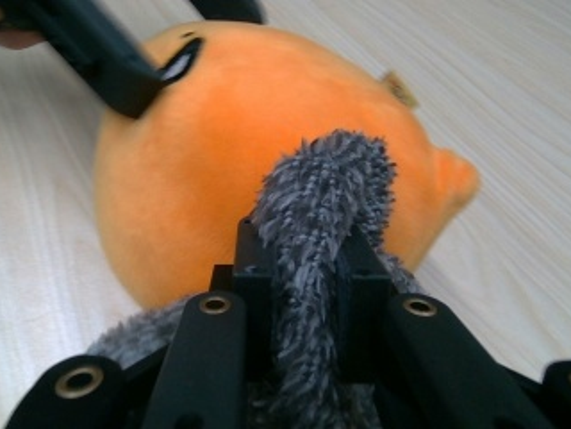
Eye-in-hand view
1. Report the depth value at pixel (350, 290). Roughly is fine. Answer in a sentence.
Relative to the camera, pixel (350, 290) sits at a depth of 7 cm.
2. What distance is pixel (495, 229) from the camera at? Roughly is fine. Answer in a sentence.
Judging by eye, pixel (495, 229) is 23 cm from the camera.
3. Find the depth of pixel (480, 29). Roughly is fine. Answer in a sentence.
Pixel (480, 29) appears at a camera distance of 36 cm.
4. In this photo, does pixel (393, 354) lie less than 14 cm from the point the shot was taken from? True or false?
true
5. distance camera pixel (550, 65)
Roughly is fine. Answer in a sentence.
The camera is separated from pixel (550, 65) by 34 cm.
6. Pixel (41, 63) and pixel (173, 61): which of them is farther from the lens? Answer in a sentence.
Measured from the camera, the farther of pixel (41, 63) and pixel (173, 61) is pixel (41, 63).
